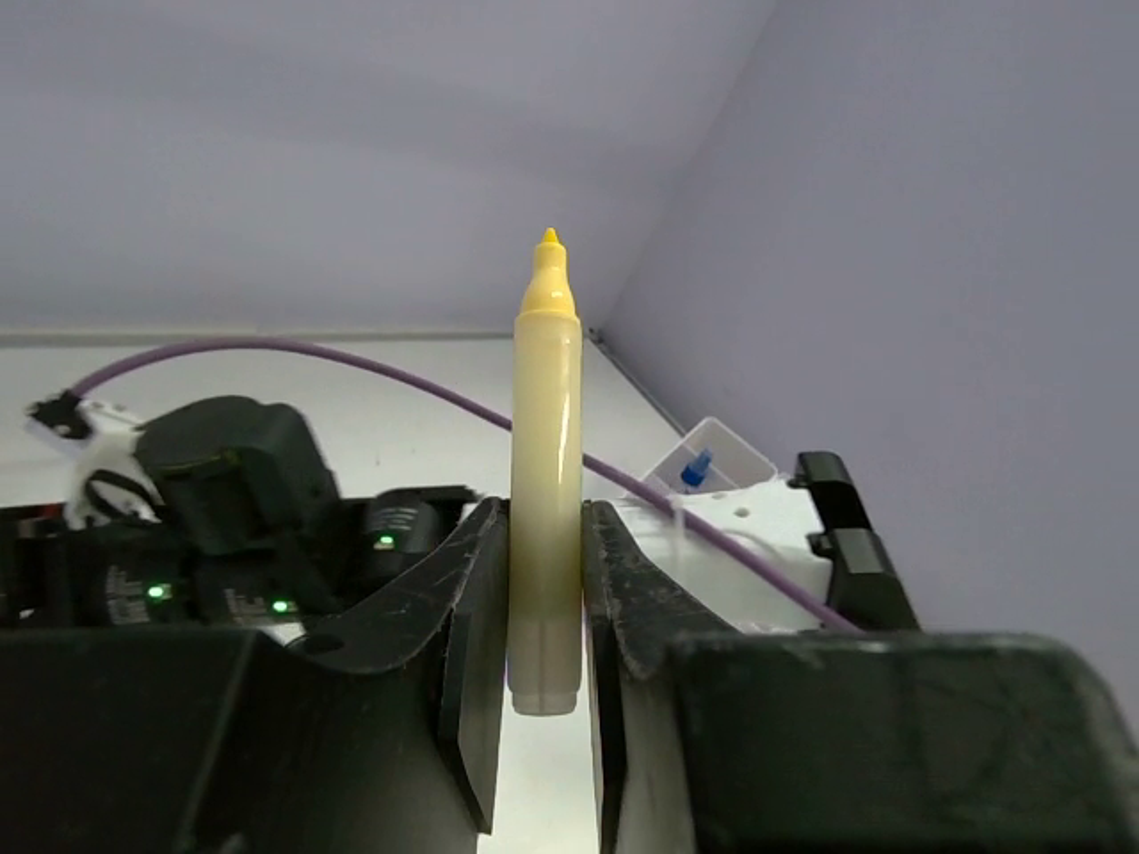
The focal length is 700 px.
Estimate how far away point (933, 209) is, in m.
0.773
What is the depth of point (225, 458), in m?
0.280
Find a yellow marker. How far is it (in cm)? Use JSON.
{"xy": [543, 648], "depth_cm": 12.4}
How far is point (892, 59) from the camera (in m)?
0.785
